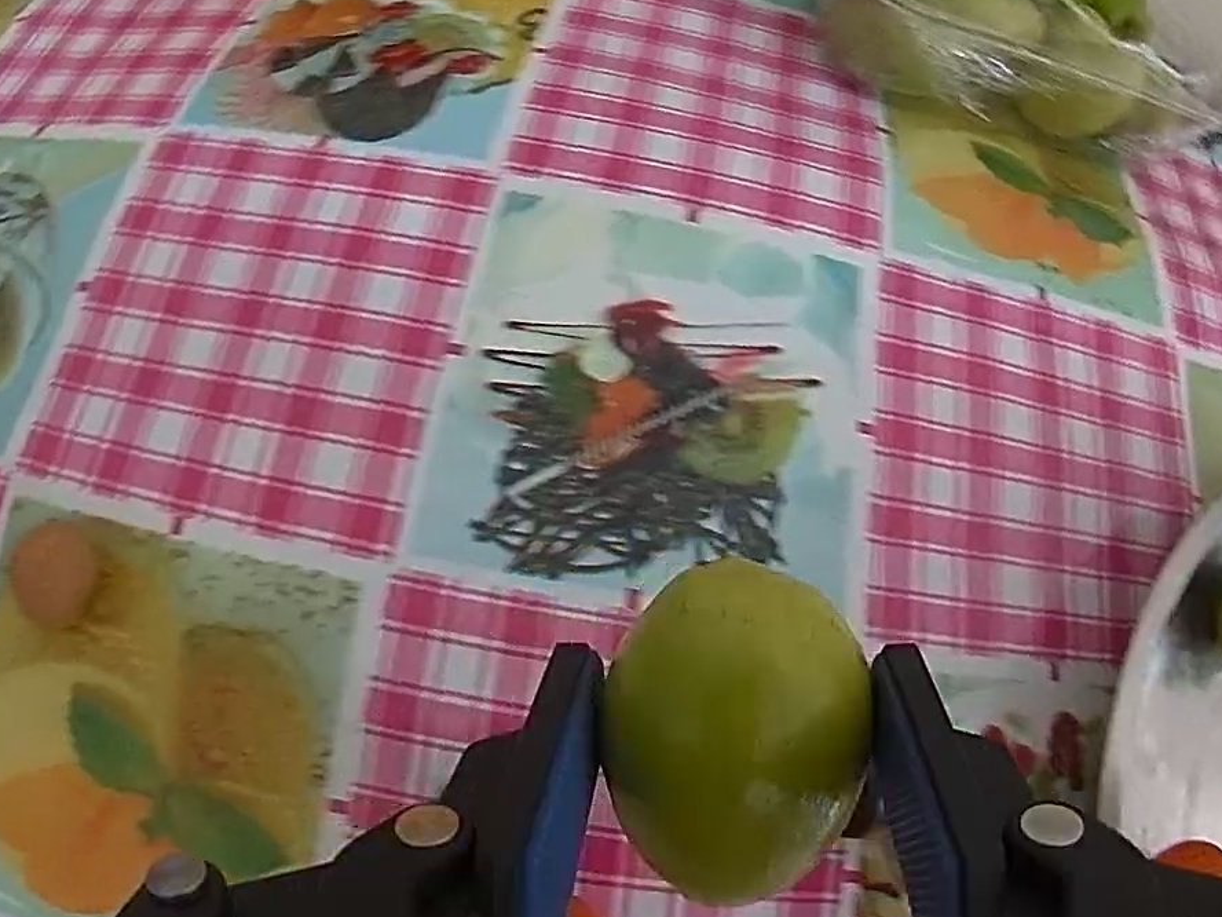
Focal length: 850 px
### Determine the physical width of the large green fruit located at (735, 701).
3.6 centimetres

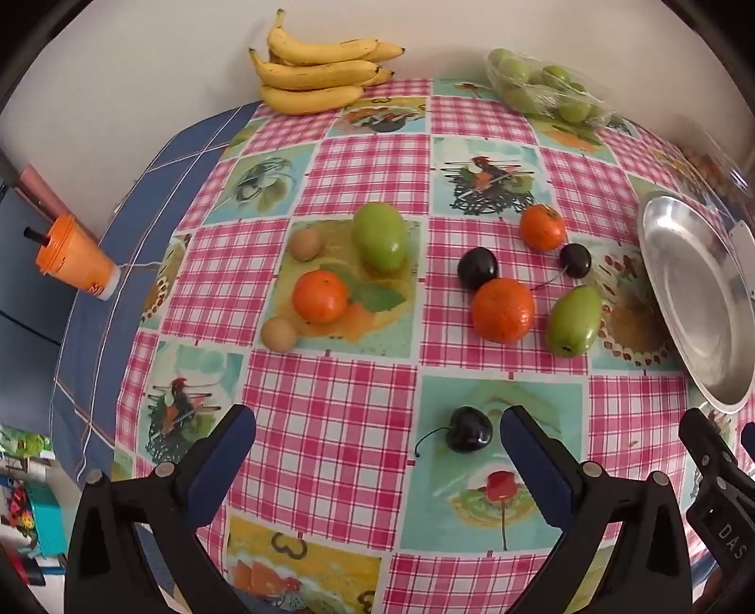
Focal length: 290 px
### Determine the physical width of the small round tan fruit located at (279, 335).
2.6 centimetres

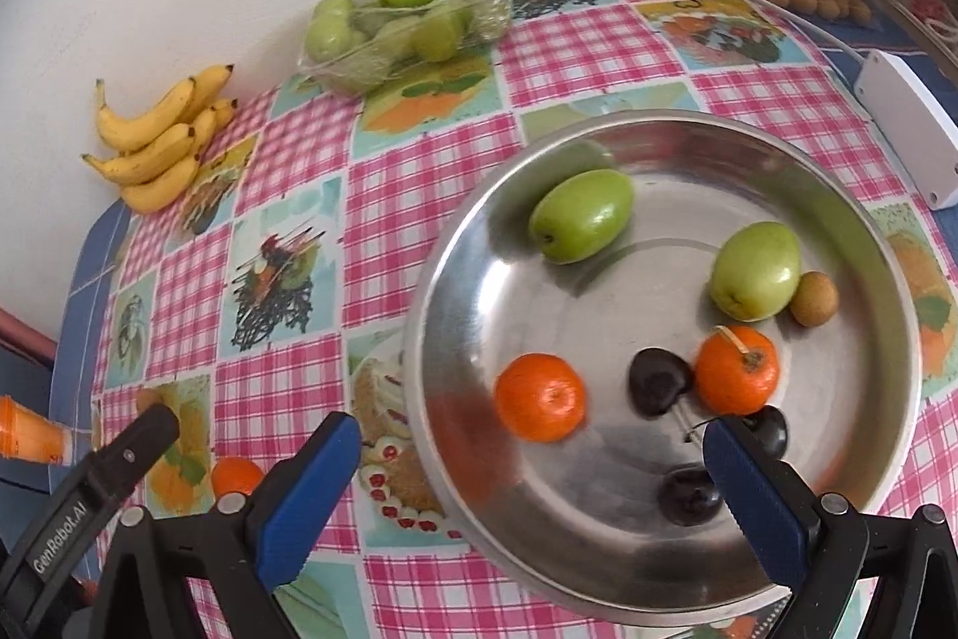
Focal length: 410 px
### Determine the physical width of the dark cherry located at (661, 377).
2.7 centimetres

